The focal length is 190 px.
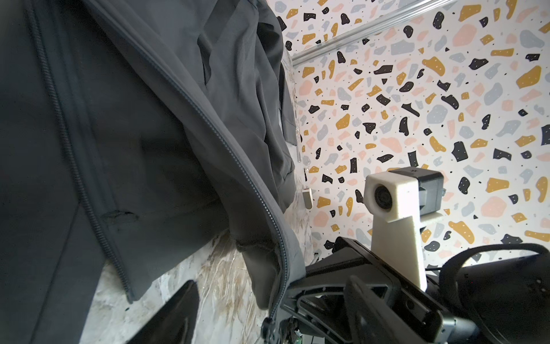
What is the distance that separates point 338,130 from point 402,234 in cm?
64.7

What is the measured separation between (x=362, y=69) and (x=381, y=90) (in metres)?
0.106

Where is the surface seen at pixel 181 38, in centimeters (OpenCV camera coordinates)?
(-10.1, -15.1, 21.6)

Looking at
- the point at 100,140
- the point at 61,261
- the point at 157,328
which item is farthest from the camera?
the point at 100,140

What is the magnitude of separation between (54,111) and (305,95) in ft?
2.560

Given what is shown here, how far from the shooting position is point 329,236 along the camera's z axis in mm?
739

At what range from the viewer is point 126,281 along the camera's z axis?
0.462ft

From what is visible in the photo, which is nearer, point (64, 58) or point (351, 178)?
point (64, 58)

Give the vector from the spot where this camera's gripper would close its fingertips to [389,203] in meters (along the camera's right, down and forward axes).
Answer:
(0.091, -0.035, 0.052)

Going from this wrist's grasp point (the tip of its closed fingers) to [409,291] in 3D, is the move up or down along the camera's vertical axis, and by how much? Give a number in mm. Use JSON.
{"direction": "down", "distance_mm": 26}

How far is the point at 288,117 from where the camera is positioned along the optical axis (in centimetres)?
56.4

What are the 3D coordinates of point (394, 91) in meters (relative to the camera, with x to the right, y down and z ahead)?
(0.435, -0.296, 0.675)

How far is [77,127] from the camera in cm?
12.9

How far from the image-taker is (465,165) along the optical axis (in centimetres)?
60.3

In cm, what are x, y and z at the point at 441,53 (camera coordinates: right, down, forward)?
(55.6, -39.1, 62.6)

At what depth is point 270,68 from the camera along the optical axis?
0.366 meters

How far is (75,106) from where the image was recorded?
0.423 feet

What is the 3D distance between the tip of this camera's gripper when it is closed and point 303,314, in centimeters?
7.2

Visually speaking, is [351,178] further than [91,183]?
Yes

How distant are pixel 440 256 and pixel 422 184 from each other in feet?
2.224

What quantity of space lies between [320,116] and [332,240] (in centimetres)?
45.6

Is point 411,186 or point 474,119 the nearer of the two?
point 411,186

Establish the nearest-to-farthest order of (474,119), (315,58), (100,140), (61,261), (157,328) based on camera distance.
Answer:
(157,328) < (61,261) < (100,140) < (474,119) < (315,58)

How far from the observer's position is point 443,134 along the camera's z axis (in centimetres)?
62.4

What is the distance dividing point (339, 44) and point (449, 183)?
1.949 feet

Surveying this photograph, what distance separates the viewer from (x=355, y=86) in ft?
2.368

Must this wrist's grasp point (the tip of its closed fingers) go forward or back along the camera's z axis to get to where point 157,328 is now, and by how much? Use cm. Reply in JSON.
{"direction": "back", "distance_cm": 3.0}
